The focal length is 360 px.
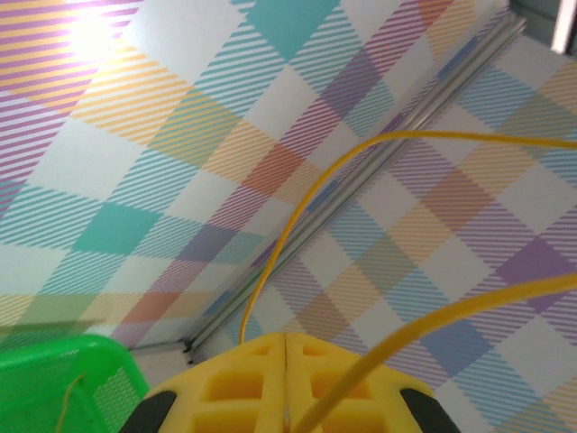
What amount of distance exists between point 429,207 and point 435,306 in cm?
18.0

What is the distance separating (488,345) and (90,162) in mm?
637

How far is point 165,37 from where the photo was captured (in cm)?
32.4

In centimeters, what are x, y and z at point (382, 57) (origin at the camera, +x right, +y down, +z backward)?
(14.6, -23.5, -51.6)

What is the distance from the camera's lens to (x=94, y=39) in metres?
0.29

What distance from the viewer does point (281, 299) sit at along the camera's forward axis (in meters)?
0.79

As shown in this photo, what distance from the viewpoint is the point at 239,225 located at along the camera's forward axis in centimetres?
63.2

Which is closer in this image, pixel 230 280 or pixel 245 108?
pixel 245 108

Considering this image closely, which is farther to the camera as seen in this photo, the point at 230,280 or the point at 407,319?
the point at 230,280

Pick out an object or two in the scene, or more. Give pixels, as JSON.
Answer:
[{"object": "yellow-orange cable", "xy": [434, 135]}]

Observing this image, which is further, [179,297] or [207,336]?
[207,336]

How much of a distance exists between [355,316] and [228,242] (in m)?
0.29

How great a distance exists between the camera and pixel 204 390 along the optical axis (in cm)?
6.5

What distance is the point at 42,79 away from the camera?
0.29 metres

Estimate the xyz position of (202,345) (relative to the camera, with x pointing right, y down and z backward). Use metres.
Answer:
(-0.198, 0.312, -0.865)

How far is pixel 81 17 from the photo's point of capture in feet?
0.91

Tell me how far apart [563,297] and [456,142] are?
11.94 inches

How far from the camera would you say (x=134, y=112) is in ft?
1.18
